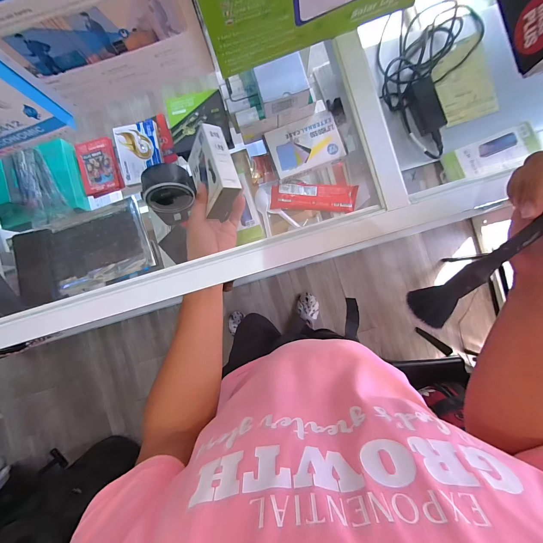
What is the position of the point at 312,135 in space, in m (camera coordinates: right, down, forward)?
(0.083, -0.273, 0.534)

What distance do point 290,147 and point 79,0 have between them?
377 millimetres

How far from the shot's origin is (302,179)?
1.886 feet

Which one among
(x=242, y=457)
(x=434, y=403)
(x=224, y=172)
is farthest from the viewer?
(x=434, y=403)

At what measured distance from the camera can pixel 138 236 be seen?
58.8 centimetres

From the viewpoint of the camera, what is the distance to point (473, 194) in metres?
0.308

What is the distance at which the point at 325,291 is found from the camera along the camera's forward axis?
139.0 centimetres

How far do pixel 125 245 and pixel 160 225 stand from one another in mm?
88

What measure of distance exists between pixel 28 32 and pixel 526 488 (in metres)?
0.526

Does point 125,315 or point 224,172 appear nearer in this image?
point 224,172

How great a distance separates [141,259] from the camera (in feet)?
1.906

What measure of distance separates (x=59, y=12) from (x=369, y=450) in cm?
42.8

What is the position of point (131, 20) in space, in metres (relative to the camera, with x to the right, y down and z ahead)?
(-0.127, -0.228, 0.243)

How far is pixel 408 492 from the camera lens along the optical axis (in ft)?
0.565

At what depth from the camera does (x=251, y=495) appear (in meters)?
0.179

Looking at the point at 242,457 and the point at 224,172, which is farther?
the point at 224,172

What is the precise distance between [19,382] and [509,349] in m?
2.007

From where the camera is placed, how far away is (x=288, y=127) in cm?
54.0

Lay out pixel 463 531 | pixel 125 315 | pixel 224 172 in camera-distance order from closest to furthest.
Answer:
pixel 463 531
pixel 224 172
pixel 125 315

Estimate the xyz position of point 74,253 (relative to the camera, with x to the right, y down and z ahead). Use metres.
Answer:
(-0.437, -0.040, 0.591)

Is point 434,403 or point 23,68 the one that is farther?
point 434,403

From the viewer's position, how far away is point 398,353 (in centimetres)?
139.2

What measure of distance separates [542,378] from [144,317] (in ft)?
4.925
